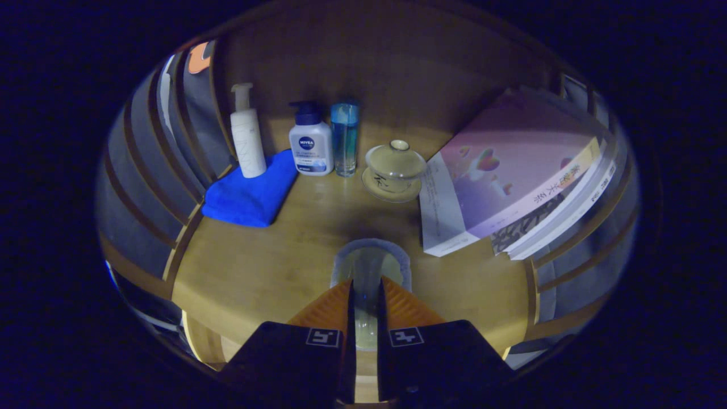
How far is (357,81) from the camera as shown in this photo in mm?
177

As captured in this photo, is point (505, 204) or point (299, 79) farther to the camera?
point (299, 79)

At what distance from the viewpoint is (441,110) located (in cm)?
20.0

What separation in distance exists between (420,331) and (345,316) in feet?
0.143

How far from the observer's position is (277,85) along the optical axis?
0.174m

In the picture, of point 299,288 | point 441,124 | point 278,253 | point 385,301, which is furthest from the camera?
point 441,124

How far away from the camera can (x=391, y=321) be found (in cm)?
7.6

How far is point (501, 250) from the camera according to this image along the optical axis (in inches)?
7.80

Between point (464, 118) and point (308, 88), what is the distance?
0.220 m

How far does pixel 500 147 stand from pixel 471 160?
0.044 meters

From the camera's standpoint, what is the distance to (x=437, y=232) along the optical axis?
192mm

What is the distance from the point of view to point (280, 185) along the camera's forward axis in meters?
0.243

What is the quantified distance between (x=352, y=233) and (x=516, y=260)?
25.1cm

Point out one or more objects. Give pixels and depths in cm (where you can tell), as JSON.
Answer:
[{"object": "blue cloth", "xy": [250, 196], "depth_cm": 21.8}, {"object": "clear glass cup", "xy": [370, 267]}]

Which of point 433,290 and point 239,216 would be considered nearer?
point 433,290

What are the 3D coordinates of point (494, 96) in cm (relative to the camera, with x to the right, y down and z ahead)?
(17.4, -17.5, 15.5)

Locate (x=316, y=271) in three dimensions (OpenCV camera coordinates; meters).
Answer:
(-0.057, 0.080, 0.181)

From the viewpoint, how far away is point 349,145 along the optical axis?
0.238m
